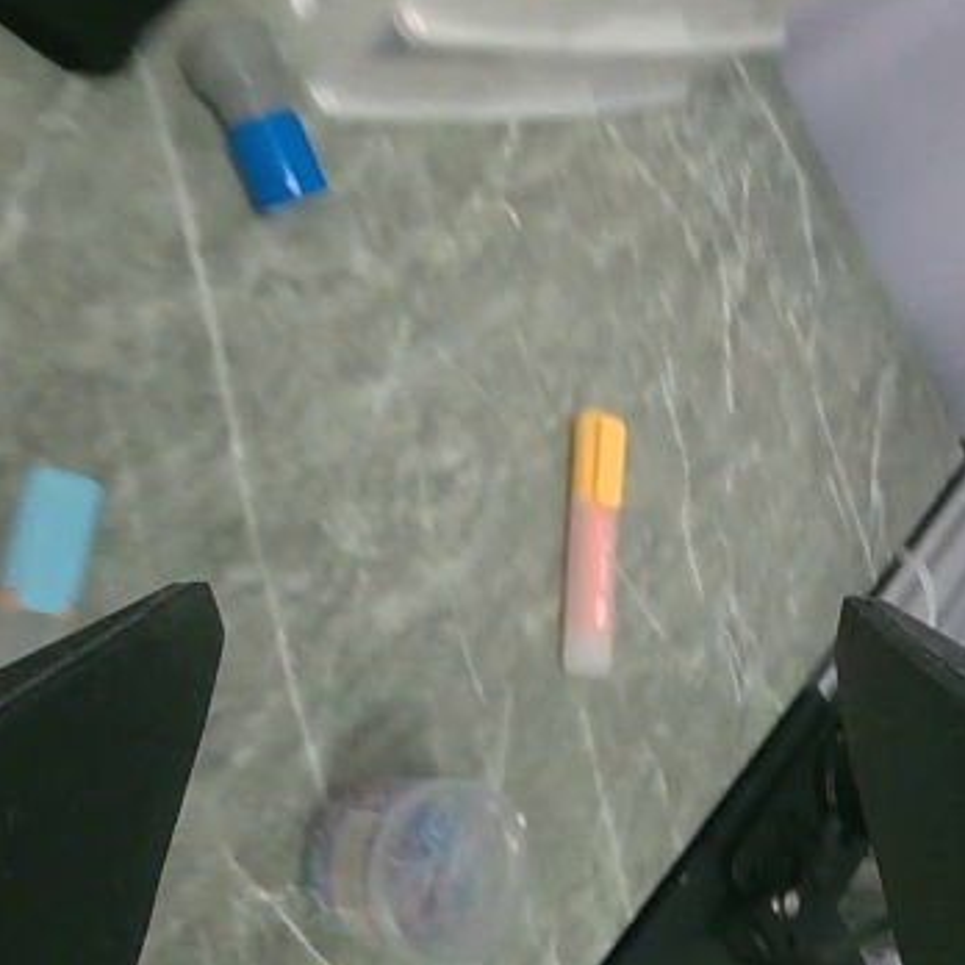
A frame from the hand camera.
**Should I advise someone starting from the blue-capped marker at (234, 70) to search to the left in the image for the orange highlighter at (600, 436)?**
no

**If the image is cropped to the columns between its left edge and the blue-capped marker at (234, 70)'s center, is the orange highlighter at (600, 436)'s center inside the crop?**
no

